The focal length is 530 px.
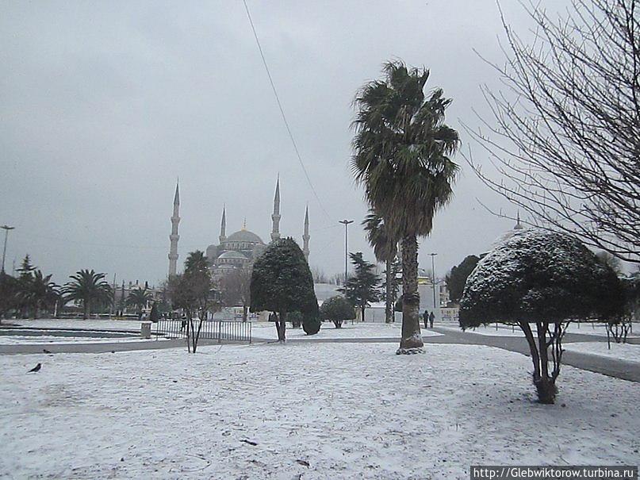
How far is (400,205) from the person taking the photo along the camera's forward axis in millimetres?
14062

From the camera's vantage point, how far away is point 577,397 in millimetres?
8273

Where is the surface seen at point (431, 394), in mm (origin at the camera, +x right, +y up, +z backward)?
(1767, -2444, -8352)

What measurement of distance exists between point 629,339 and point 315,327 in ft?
46.9

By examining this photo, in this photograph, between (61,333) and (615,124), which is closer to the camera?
(615,124)

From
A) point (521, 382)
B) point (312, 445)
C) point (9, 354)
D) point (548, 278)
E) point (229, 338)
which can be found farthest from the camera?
point (229, 338)

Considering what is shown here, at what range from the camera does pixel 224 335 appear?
28062 millimetres

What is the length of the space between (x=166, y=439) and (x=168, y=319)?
3318 cm

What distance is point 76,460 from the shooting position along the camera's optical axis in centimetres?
513

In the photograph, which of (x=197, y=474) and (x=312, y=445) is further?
(x=312, y=445)

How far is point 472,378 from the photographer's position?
9867 millimetres

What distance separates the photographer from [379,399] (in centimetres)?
799

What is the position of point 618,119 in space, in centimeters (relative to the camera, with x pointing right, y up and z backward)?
(310, 125, -550)

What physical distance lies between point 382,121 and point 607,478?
11748 mm

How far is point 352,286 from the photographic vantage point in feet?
166

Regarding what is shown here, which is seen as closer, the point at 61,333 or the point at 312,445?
the point at 312,445

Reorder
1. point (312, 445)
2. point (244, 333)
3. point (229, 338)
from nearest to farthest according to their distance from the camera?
point (312, 445), point (229, 338), point (244, 333)

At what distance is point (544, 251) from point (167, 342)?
17.7 meters

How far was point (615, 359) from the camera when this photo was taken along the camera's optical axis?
48.7 ft

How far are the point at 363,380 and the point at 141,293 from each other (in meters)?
66.8

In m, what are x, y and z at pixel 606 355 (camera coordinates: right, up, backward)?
(8.67, -3.51, -16.00)

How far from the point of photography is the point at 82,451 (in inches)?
212

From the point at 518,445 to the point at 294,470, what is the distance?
251 cm
